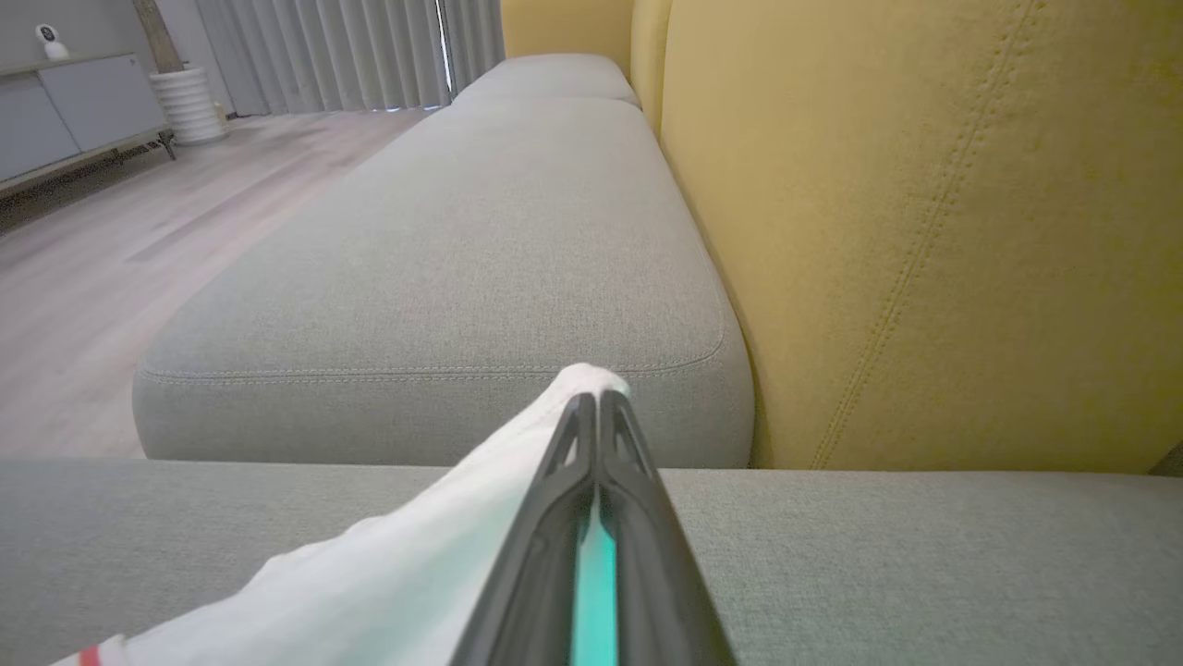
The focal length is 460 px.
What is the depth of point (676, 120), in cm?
89.1
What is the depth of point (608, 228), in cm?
49.4
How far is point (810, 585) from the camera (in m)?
0.181
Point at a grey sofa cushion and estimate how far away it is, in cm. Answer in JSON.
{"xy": [494, 262], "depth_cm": 42.6}
